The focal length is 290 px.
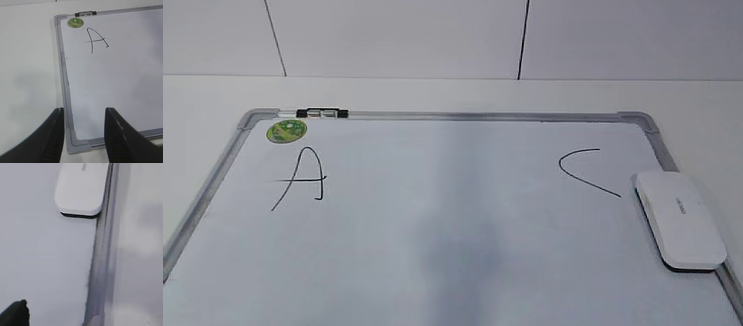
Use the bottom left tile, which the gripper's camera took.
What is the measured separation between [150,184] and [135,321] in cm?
19.9

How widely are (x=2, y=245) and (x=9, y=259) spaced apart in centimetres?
2.3

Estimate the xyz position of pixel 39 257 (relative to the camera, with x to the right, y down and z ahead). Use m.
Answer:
(-0.051, 0.016, 0.355)

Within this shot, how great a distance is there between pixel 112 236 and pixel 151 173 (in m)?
0.121

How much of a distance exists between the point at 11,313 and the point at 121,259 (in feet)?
0.855

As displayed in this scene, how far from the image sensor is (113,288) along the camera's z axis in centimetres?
33.4

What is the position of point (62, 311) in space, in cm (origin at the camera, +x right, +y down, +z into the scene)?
(-2.0, 7.2, 30.6)

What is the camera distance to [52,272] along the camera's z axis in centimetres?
34.3

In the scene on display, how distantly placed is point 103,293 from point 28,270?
0.306 feet

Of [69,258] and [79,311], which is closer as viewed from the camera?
[79,311]

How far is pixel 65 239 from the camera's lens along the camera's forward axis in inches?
14.35

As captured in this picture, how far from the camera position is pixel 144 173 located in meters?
0.420

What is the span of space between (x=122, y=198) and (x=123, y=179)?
0.033m

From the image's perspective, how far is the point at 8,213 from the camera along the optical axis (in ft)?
1.287

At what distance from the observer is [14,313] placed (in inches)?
4.06

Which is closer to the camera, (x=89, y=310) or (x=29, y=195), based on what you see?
(x=89, y=310)

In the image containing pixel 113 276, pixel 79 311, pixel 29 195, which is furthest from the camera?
pixel 29 195

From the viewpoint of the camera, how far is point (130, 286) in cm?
33.4

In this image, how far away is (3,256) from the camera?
358 mm

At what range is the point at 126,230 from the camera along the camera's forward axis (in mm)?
373

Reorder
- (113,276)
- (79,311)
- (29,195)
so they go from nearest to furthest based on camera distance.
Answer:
(79,311)
(113,276)
(29,195)

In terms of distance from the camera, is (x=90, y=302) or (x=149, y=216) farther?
(x=149, y=216)

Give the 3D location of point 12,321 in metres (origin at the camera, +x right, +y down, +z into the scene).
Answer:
(-0.023, 0.026, 0.099)
